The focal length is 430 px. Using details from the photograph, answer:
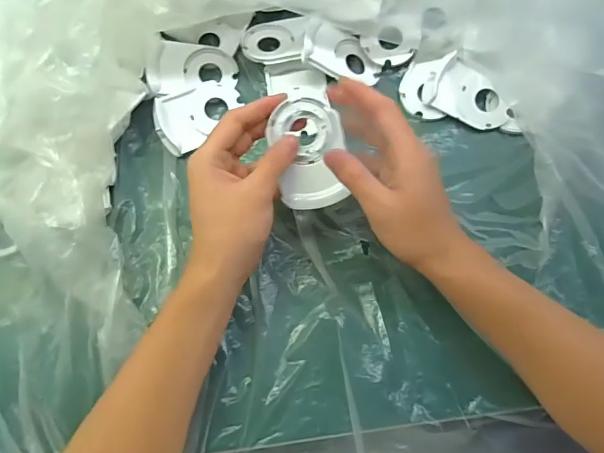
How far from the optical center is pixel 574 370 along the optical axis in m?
0.303

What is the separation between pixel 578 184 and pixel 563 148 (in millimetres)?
31

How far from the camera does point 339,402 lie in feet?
1.125

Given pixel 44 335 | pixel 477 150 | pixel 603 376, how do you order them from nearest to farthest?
1. pixel 603 376
2. pixel 44 335
3. pixel 477 150

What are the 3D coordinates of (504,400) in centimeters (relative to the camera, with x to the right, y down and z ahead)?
(16.0, 13.7, 34.5)

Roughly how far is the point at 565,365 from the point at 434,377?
0.093m

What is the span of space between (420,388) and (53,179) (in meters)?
0.329

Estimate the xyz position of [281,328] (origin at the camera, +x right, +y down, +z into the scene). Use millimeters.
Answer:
(-17, 85, 364)

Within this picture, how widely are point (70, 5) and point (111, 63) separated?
0.156ft

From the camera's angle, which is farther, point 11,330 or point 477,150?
point 477,150

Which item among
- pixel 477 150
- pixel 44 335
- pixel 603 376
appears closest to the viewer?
pixel 603 376

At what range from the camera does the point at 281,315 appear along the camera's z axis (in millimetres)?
365

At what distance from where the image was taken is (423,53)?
1.464 ft

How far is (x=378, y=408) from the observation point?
1.112ft

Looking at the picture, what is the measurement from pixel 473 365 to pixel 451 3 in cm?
34.5

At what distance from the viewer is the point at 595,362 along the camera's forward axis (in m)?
0.293

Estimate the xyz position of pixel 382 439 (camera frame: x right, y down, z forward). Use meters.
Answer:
(0.063, 0.167, 0.343)

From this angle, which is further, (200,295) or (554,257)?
(554,257)

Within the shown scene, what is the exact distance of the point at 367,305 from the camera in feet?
1.210

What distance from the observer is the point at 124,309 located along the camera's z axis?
1.176ft

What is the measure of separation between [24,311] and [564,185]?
0.447 m

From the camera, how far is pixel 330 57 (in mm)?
410

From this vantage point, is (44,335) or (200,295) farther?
(44,335)
